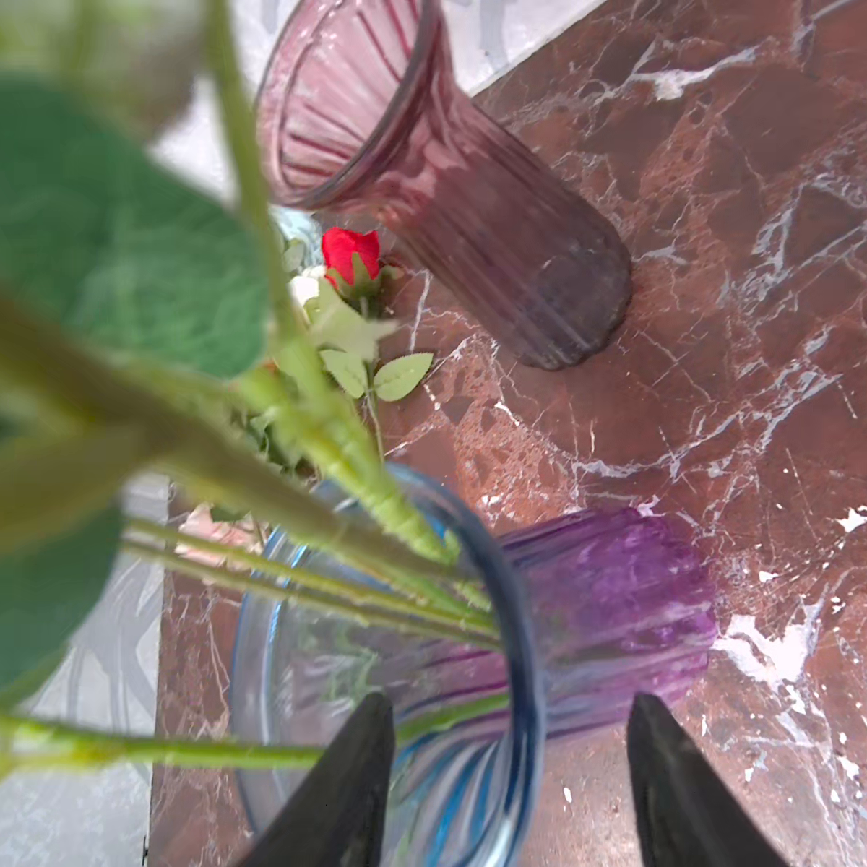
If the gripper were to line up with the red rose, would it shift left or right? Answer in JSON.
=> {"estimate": "left"}
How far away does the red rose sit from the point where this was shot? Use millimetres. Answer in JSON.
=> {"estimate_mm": 438}
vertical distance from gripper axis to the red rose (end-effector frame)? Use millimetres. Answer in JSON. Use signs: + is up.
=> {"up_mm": 36}
